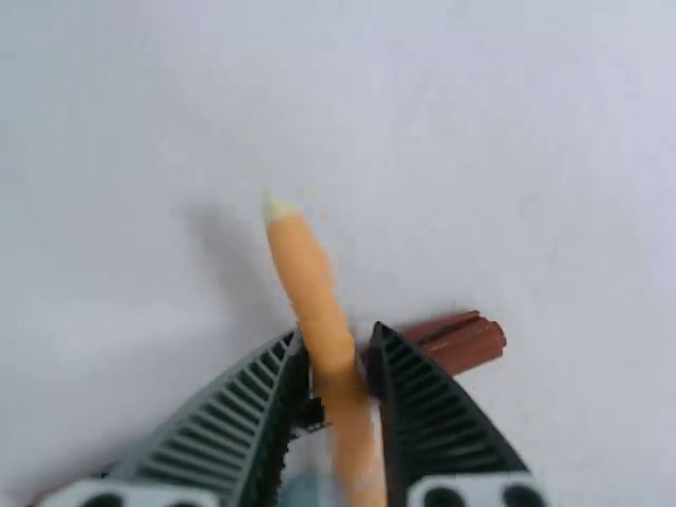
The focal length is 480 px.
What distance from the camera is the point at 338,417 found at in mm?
127

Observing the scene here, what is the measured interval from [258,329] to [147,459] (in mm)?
50

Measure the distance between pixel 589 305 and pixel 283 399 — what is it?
8.8 centimetres

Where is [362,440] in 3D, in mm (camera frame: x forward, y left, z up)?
(127, -9, -51)

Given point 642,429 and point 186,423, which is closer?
point 186,423

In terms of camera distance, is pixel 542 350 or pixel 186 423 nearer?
pixel 186 423

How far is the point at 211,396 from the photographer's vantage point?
0.341 ft

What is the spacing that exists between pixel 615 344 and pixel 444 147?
0.244 ft

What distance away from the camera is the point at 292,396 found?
4.49 inches

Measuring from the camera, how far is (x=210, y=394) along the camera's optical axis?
0.105 meters

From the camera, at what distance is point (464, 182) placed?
12.4 cm

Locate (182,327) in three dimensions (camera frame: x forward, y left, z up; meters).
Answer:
(0.133, 0.040, -0.022)

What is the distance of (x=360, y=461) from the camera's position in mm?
128

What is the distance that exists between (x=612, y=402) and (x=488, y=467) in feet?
0.241

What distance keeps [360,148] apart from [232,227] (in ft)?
0.128

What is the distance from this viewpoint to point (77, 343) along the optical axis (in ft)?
0.437

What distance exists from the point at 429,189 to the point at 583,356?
0.066m

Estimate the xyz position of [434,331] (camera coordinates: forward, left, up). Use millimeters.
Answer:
(134, -30, -23)

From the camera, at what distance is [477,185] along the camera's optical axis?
0.124 metres

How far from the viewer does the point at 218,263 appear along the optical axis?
129 mm
